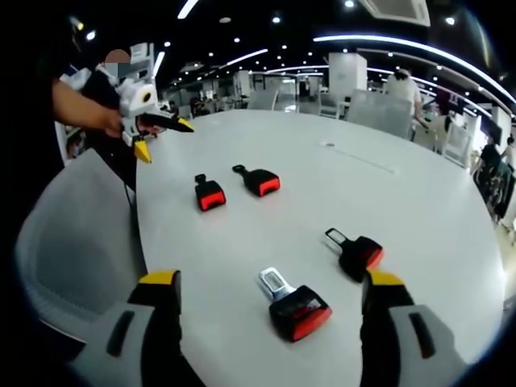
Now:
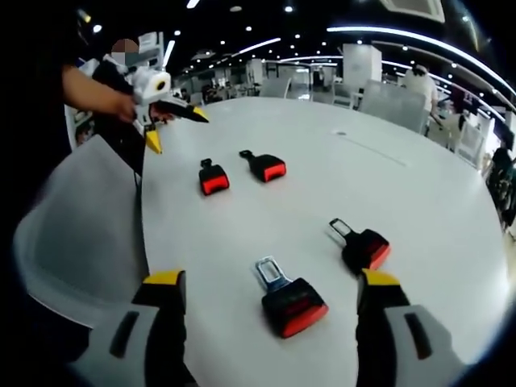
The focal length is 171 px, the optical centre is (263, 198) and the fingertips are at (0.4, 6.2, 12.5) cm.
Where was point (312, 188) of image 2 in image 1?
[305, 200]
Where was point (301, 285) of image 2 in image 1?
[304, 292]
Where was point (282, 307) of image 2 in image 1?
[288, 313]
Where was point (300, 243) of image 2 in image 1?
[299, 254]
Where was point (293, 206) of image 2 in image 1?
[289, 219]
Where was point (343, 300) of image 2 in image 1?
[345, 304]
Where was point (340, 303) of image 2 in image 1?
[342, 307]
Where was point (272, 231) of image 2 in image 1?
[271, 244]
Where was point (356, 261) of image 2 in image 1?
[353, 267]
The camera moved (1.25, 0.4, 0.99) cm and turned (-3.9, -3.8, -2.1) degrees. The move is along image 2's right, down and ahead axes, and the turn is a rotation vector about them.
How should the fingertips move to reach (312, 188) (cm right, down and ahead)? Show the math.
Same point in image 1: (305, 200)
Lens distortion: small
With the camera's turn undone = (305, 200) rotated by (3.9, 3.8, 2.1) degrees = (317, 190)
Parallax in x = 317 - 312 = 5 px, too small to triangulate
Depth by eye ≈ 29.0 cm
Right of the camera ≈ 8.6 cm
Down from the camera ≈ -1.8 cm
Offset = (right, down, depth) - fingertips = (8.6, -1.8, 29.0) - (0.4, 6.2, 12.5) = (8.2, -8.0, 16.5) cm
Between the fingers? no
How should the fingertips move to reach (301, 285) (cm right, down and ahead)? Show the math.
Same point in image 1: (304, 292)
Lens distortion: too large to triangulate
Depth by eye ≈ 13.8 cm
Right of the camera ≈ 3.4 cm
Down from the camera ≈ 7.9 cm
Offset = (right, down, depth) - fingertips = (3.4, 7.9, 13.8) - (0.4, 6.2, 12.5) = (3.0, 1.7, 1.3) cm
Between the fingers? maybe
